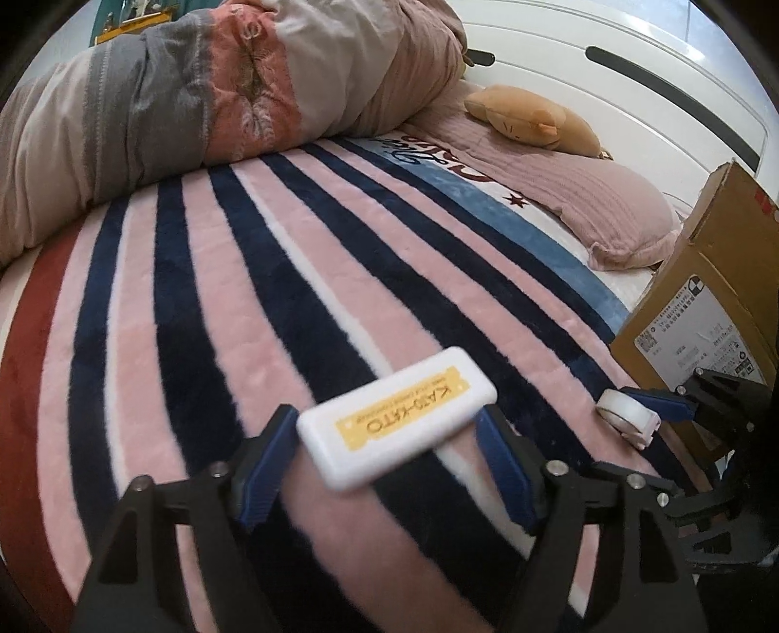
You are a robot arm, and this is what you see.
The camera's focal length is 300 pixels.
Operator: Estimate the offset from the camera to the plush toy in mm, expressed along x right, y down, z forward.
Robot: (208, -297, 306)
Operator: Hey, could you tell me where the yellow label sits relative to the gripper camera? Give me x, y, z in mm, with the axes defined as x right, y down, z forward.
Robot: (3, 34, 111)
